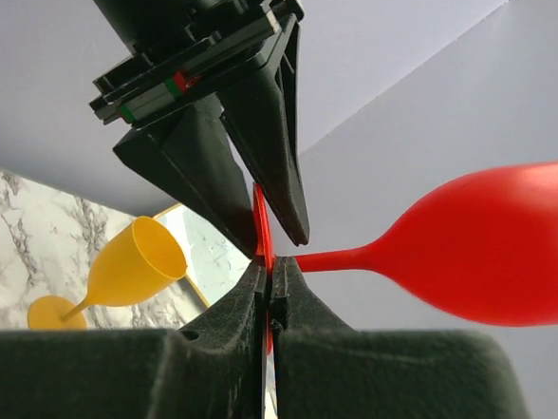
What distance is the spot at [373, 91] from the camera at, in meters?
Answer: 0.880 m.
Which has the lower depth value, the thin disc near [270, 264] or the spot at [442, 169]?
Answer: The thin disc near [270, 264].
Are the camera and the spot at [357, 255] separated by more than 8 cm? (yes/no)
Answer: Yes.
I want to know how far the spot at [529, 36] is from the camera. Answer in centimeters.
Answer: 79.9 cm.
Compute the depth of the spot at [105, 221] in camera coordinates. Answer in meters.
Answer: 0.652 m.
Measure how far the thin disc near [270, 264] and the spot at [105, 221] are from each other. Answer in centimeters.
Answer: 60.0 cm.
